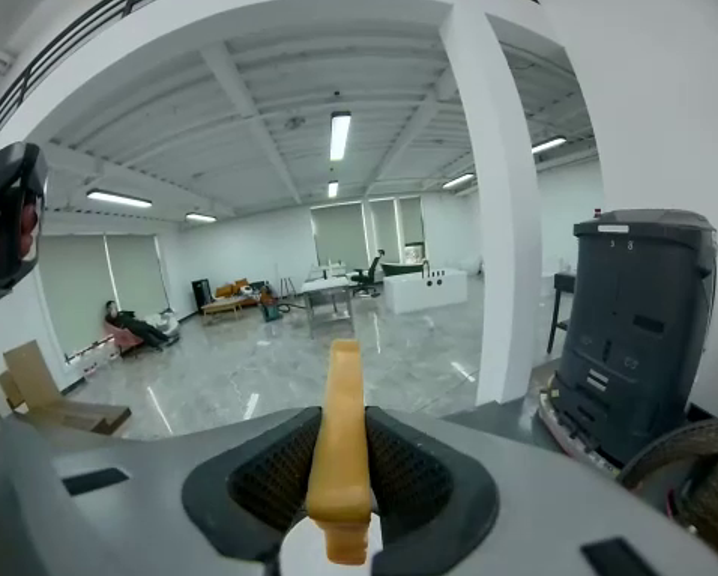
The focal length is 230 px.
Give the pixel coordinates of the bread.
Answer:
(341, 433)

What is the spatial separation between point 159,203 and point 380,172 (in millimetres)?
4430

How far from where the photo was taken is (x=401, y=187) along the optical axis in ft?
19.72

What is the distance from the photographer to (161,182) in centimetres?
266.0

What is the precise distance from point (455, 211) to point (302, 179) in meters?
4.49

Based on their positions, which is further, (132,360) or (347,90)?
(132,360)

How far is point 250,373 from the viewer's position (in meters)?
2.53

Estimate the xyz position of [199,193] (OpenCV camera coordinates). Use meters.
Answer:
(-3.025, -1.866, 3.636)

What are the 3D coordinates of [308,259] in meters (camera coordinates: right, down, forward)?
(-1.395, -0.805, 6.238)

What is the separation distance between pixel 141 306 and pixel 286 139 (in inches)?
211.37

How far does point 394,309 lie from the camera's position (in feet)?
13.40

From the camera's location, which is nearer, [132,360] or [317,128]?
[317,128]

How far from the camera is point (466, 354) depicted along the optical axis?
2.39 meters

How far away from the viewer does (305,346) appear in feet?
10.36

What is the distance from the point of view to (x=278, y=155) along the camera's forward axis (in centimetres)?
291.2

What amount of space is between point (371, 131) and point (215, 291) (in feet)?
19.21

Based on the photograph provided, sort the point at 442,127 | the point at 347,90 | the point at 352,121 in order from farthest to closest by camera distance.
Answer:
the point at 442,127, the point at 352,121, the point at 347,90

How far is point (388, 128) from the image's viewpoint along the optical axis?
9.403ft
